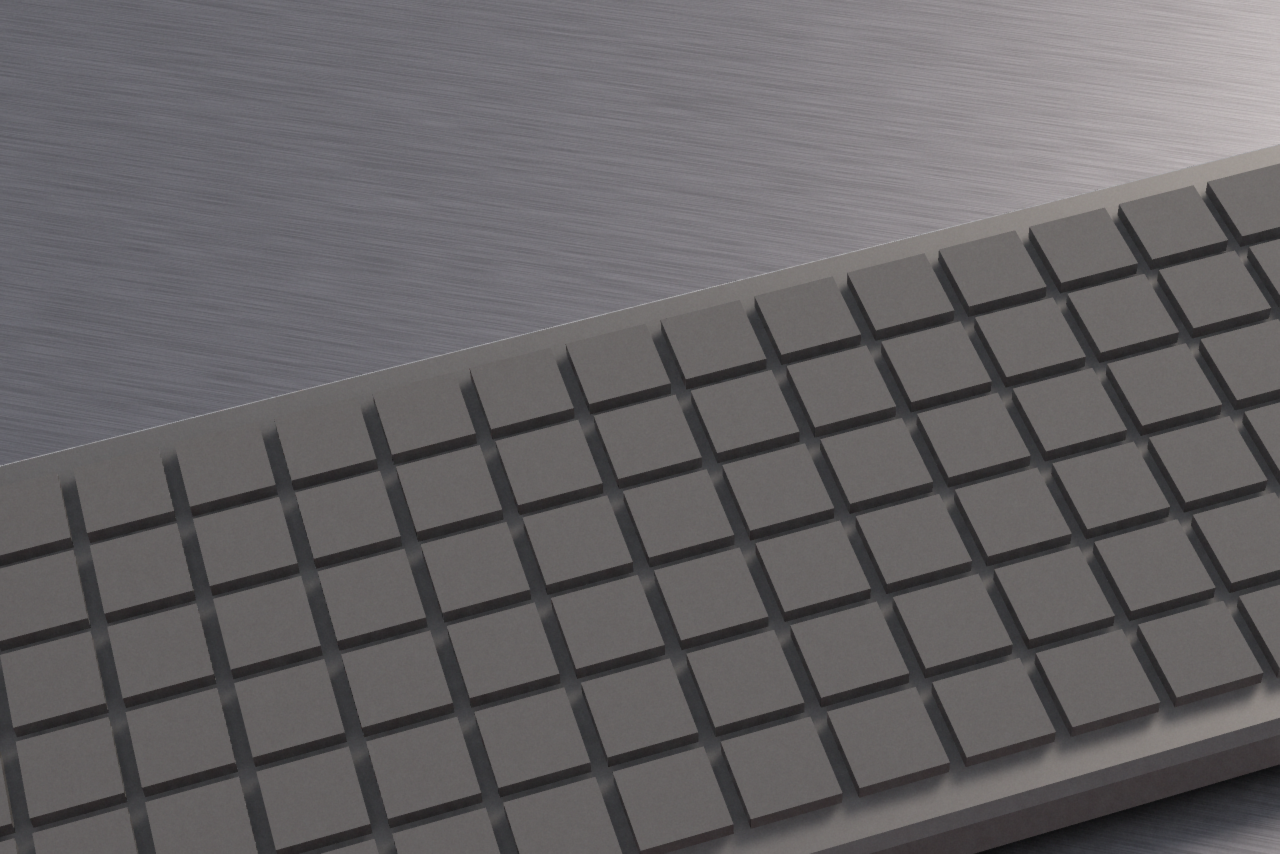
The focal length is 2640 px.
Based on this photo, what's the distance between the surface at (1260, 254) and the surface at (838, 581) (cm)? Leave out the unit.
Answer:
11.5
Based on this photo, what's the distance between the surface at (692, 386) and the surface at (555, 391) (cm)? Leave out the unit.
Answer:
2.6
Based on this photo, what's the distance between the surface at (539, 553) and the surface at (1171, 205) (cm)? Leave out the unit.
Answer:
14.8
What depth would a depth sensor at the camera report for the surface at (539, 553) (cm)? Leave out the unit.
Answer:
47.2
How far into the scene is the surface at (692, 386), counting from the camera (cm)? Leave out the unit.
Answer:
49.9
